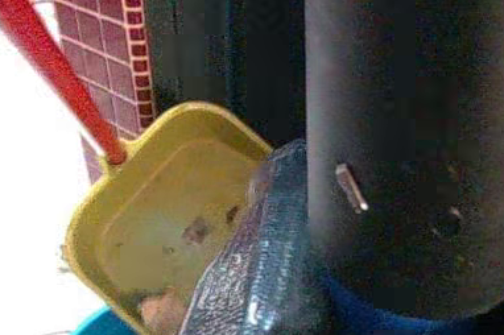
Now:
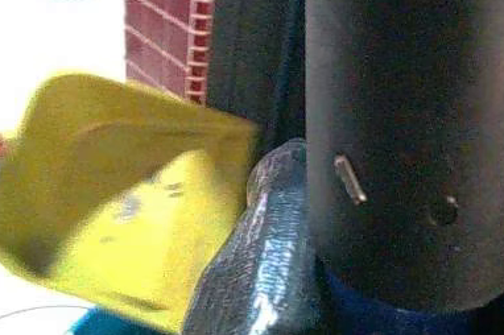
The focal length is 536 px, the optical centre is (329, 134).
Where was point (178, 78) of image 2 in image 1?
[124, 76]
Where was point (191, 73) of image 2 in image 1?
[135, 68]
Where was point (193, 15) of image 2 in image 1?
[125, 9]
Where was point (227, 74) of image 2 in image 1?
[172, 64]
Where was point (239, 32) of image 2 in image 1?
[176, 20]
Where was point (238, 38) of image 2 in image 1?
[176, 27]
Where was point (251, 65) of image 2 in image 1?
[195, 52]
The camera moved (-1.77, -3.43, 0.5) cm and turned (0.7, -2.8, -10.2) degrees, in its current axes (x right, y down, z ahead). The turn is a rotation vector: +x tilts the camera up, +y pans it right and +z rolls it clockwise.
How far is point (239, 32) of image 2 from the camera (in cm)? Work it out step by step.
In image 1: (176, 20)
Lens distortion: small
Without the rotation = (176, 20) rotated by (-0.7, 2.8, 10.2) degrees = (226, 5)
Shift in y = 5 - 32 = -27 px
Pixels from centre = 5 - 134 = -129 px
Depth = (focal length * move down - pixels from centre * move ahead) / shift = (536 * (-3.43) - (-129) * 0.5) / (-27) = (-1838.48 - (-64.5)) / (-27) = -1773.98 / (-27) = 65.7 cm
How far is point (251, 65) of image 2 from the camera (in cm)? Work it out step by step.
In image 1: (195, 52)
Lens distortion: small
Without the rotation = (195, 52) rotated by (-0.7, 2.8, 10.2) degrees = (238, 40)
Shift in y = 40 - 65 = -25 px
Pixels from centre = 40 - 134 = -94 px
Depth = (focal length * move down - pixels from centre * move ahead) / shift = (536 * (-3.43) - (-94) * 0.5) / (-25) = (-1838.48 - (-47)) / (-25) = -1791.48 / (-25) = 71.7 cm
